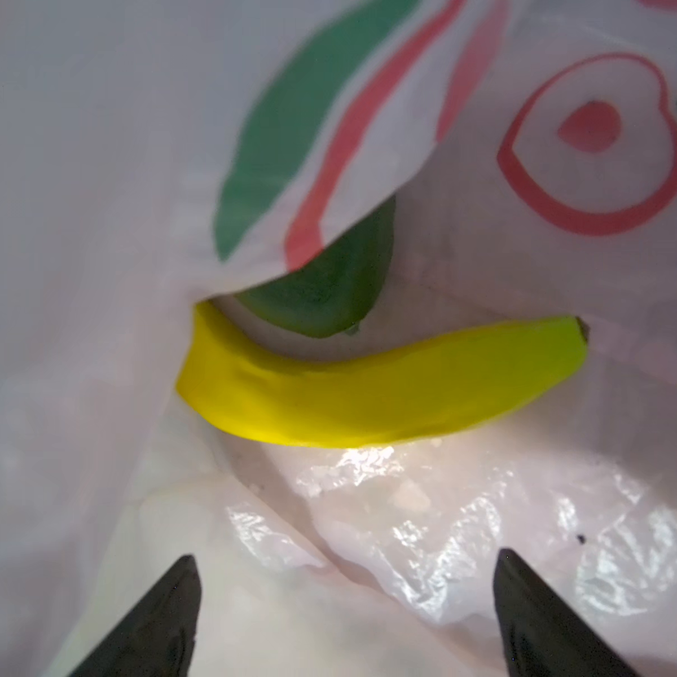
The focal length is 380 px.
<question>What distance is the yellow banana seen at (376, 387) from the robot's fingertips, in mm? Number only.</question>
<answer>59</answer>
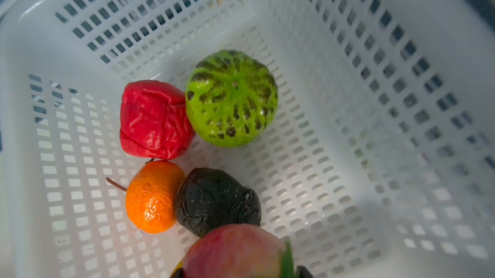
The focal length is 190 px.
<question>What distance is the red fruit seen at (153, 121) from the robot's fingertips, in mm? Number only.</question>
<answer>125</answer>
